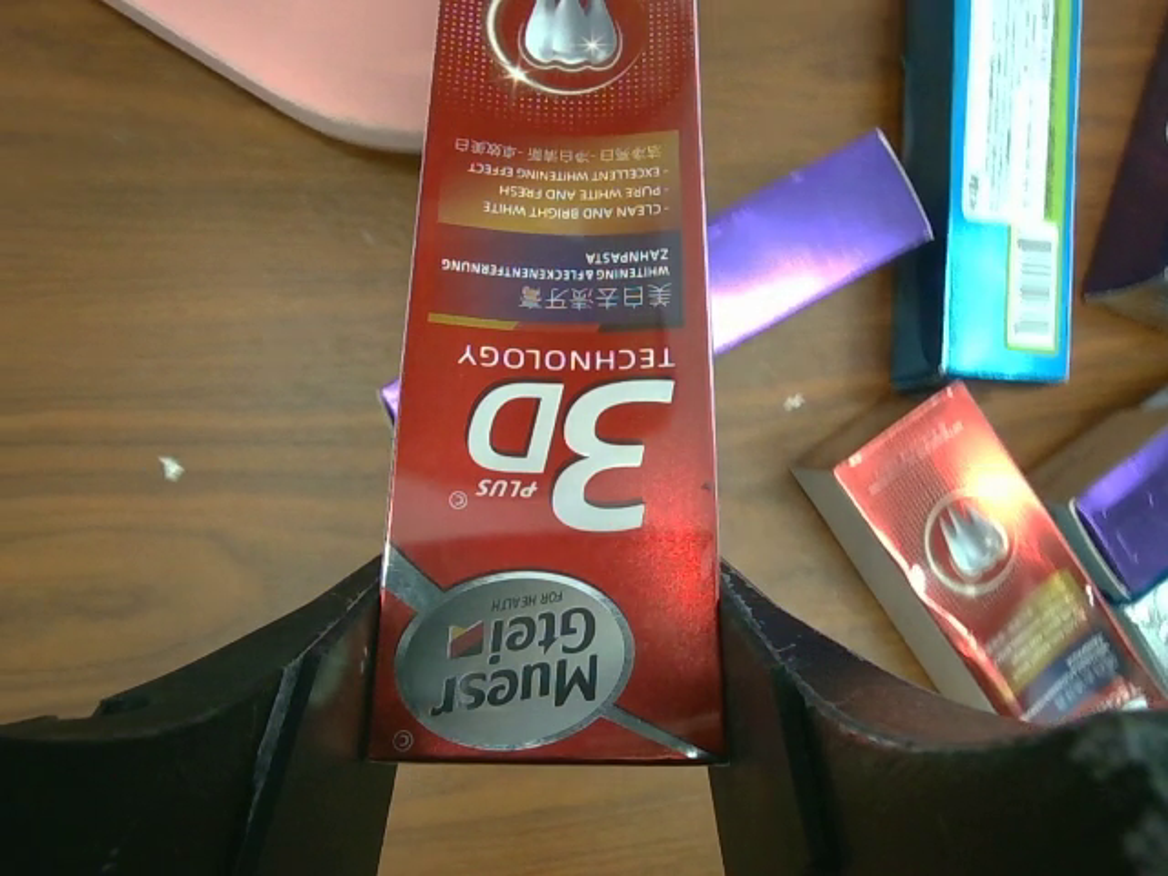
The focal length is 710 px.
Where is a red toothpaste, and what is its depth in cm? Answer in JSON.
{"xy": [550, 606], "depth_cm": 11.5}
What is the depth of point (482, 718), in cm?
10.8
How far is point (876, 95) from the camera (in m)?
0.285
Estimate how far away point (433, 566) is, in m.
0.116
